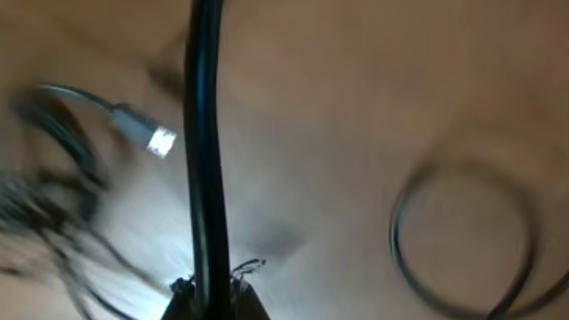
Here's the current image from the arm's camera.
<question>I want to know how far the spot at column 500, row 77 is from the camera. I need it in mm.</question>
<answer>307 mm</answer>
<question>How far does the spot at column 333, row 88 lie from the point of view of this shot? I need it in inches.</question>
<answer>12.4 in</answer>
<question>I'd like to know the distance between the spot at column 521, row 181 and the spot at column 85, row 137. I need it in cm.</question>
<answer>27.2 cm</answer>
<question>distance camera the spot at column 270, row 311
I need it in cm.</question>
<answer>34.2 cm</answer>
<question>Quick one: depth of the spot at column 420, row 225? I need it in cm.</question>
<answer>32.4 cm</answer>
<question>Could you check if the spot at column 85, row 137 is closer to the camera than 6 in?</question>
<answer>Nope</answer>
